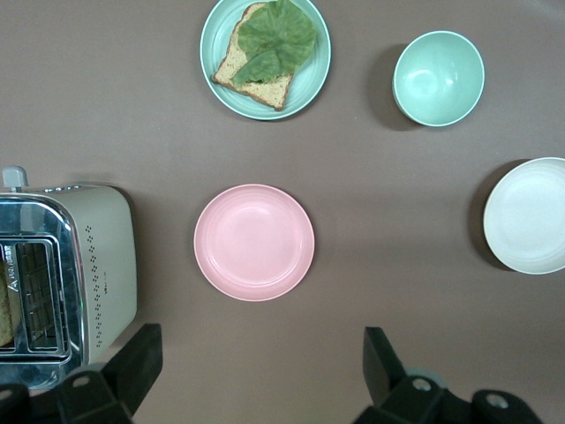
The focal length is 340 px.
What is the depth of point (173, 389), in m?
0.627
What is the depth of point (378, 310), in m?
0.607
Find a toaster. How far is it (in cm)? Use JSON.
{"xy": [69, 283], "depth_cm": 41.0}
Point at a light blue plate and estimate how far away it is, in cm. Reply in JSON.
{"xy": [226, 13], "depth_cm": 52.4}
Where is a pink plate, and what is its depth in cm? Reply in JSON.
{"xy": [253, 233], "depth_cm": 57.9}
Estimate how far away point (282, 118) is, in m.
0.556
